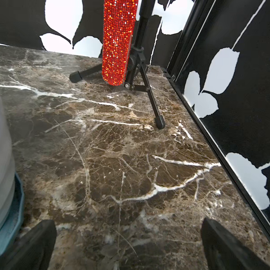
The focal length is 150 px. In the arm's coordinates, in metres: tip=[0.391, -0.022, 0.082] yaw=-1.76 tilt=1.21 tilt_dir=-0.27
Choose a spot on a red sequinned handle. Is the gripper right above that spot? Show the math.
Red sequinned handle: pixel (118, 41)
Where the gripper would land: (113, 246)
Offset right in the picture ≈ -0.019 m (measured parallel to the ground, though from here the point appears right of the landing spot)
Offset up in the picture ≈ 0.186 m
Picture right, in the arm's axes = (cos(yaw), sin(yaw)) = (cos(-1.76), sin(-1.76)) = (-0.188, -0.982)
Picture up, in the arm's axes = (-sin(yaw), cos(yaw)) = (0.982, -0.188)
Move = offset right * picture right + offset up * picture up = -0.019 * (-0.188, -0.982) + 0.186 * (0.982, -0.188) = (0.186, -0.016) m
Goal = tip + move = (0.391, -0.022) + (0.186, -0.016) = (0.577, -0.038) m
Distance to move = sqrt(0.186^2 + (-0.016)^2) = 0.187 m
Lined up (within 0.02 m)? 0.187 >= 0.02, so no
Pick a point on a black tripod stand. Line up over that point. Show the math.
Black tripod stand: pixel (153, 101)
Where the gripper would land: (113, 246)
Offset right in the picture ≈ 0.053 m
Offset up in the picture ≈ 0.193 m
Picture right, in the arm's axes = (cos(yaw), sin(yaw)) = (cos(-1.76), sin(-1.76)) = (-0.188, -0.982)
Picture up, in the arm's axes = (-sin(yaw), cos(yaw)) = (0.982, -0.188)
Move = offset right * picture right + offset up * picture up = 0.053 * (-0.188, -0.982) + 0.193 * (0.982, -0.188) = (0.180, -0.088) m
Goal = tip + move = (0.391, -0.022) + (0.180, -0.088) = (0.571, -0.110) m
Distance to move = sqrt(0.180^2 + (-0.088)^2) = 0.200 m
Lined up before the move (within 0.02 m)? 0.200 >= 0.02, so no
